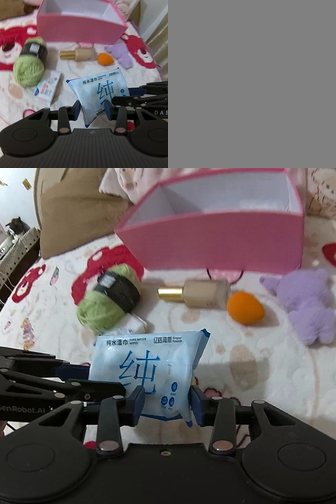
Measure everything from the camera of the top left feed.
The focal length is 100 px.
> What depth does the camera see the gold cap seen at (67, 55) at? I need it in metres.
0.268m.
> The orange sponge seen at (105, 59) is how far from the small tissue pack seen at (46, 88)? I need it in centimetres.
18.5cm.
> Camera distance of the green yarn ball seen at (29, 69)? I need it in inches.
7.0in.
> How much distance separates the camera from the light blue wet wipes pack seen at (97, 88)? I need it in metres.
0.159m.
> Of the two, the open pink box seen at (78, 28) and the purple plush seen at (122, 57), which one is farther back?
The purple plush.
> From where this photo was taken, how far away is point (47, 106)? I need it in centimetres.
21.1cm.
